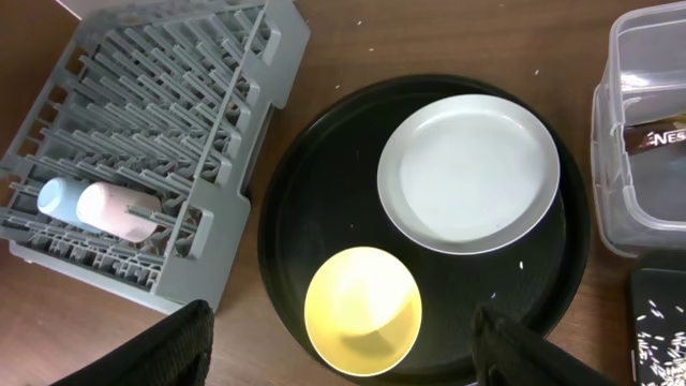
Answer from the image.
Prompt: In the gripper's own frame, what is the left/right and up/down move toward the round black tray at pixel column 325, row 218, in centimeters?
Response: Left: 2.1 centimeters, down: 14.3 centimeters.

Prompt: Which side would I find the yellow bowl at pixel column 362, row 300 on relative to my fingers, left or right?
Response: Right.

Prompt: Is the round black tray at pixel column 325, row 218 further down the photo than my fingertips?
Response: No.

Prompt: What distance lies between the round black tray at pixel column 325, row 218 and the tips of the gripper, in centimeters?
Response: 34.9 centimeters.

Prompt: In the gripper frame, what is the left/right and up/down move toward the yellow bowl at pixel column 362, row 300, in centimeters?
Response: Right: 2.3 centimeters, down: 19.5 centimeters.

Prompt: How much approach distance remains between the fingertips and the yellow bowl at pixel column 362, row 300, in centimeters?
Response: 22.6 centimeters.

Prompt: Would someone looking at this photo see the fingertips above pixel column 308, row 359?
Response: Yes.

